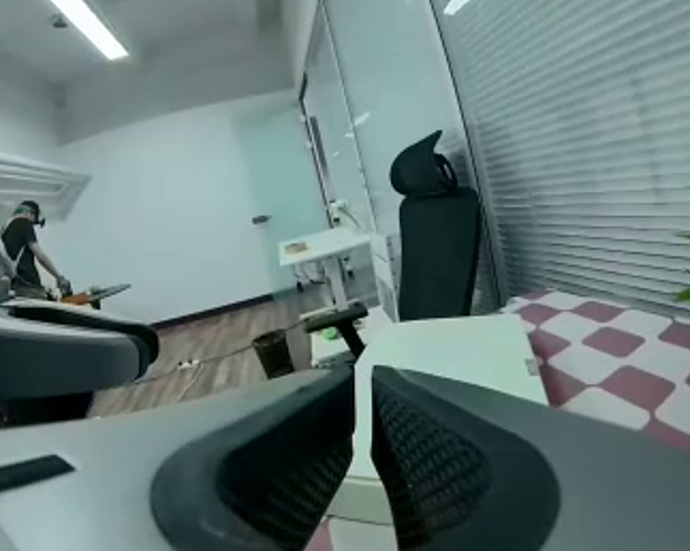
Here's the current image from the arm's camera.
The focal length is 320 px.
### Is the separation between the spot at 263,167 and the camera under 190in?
yes

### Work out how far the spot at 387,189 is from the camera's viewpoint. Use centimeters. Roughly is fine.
154cm

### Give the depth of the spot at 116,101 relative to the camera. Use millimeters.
3050mm

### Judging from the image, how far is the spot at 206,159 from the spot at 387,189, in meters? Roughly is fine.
2.73m

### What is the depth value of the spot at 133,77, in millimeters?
3030mm

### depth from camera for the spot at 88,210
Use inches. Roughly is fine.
127in

